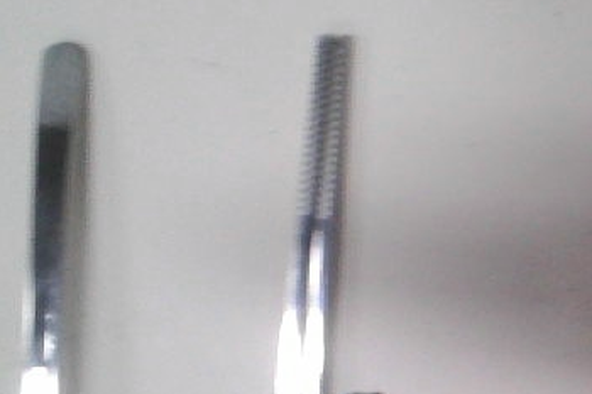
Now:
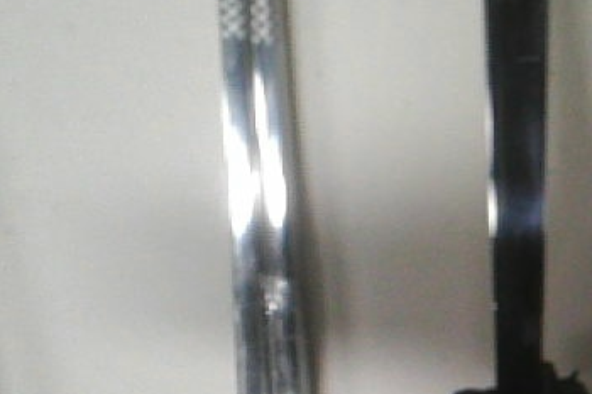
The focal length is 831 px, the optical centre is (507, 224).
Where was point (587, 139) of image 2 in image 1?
[521, 286]
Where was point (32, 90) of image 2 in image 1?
[155, 241]
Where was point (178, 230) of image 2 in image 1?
[241, 339]
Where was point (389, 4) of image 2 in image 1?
[400, 198]
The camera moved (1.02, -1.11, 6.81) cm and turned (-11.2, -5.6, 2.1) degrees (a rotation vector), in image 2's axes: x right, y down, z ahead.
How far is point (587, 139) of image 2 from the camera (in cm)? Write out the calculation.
In image 1: (521, 286)
Lens distortion: small
Corrected for the turn = (521, 286) rotated by (11.2, 5.6, -2.1) degrees = (602, 121)
Disparity in y = 121 − 139 = -18 px
Pixels from centre = 121 − 224 = -103 px
Depth = (focal length × move down − pixels from centre × move ahead) / disparity = (831 × (-1.11) − (-103) × 6.81) / (-18) = (-922.41 − (-701.43)) / (-18) = -220.98 / (-18) = 12.3 cm
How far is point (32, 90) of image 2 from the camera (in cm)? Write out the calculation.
In image 1: (155, 241)
Lens distortion: too large to triangulate
Depth ≈ 12.7 cm
